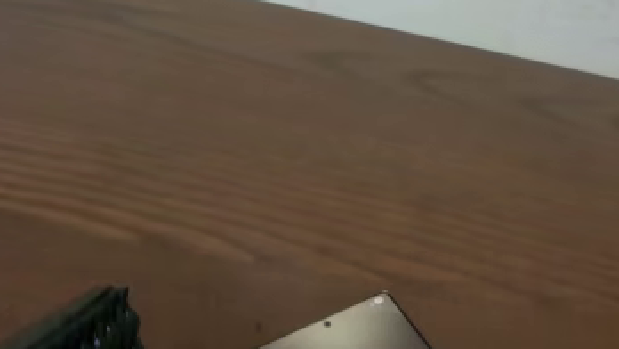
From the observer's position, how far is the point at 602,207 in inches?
15.98

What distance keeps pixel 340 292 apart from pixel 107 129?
0.19 metres

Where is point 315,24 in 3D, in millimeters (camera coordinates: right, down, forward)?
(7, -150, 572)

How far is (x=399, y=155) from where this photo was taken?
0.42 meters

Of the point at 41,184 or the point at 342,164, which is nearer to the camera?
the point at 41,184

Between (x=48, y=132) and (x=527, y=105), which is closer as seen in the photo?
(x=48, y=132)

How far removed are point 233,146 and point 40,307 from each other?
153 millimetres

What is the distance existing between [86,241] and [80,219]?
16 millimetres

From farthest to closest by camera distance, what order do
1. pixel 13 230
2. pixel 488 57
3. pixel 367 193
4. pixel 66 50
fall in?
pixel 488 57 → pixel 66 50 → pixel 367 193 → pixel 13 230

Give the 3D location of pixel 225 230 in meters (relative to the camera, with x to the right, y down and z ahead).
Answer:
(-0.045, 0.031, 0.342)

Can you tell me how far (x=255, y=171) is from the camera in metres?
0.39

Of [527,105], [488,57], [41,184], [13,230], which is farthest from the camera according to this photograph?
[488,57]

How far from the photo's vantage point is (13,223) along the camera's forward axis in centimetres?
32.9

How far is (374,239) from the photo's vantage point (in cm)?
35.1

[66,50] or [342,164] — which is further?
[66,50]

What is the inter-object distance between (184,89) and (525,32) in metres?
0.35

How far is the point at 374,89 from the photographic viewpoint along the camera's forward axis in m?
0.49

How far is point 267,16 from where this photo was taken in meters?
0.57

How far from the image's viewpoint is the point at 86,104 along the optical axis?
41.8 centimetres

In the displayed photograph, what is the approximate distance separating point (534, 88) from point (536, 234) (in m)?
0.22

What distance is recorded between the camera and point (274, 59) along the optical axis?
504 millimetres

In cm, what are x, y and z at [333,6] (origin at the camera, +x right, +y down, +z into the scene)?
(2.5, -17.2, 58.4)

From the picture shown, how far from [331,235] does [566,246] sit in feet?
0.52
